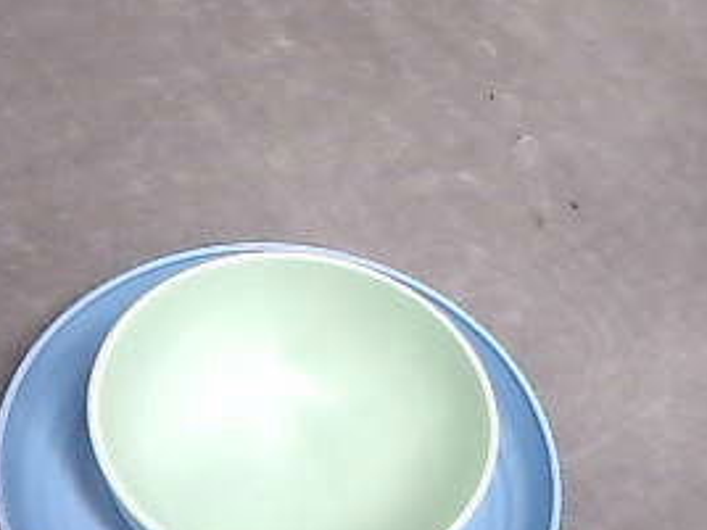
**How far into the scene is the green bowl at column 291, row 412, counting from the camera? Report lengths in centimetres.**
45.7 centimetres.

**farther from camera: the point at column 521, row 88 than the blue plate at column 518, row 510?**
Yes.

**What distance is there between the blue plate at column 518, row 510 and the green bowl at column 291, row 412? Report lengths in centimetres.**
9.4 centimetres.

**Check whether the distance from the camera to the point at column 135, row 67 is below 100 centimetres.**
Yes.

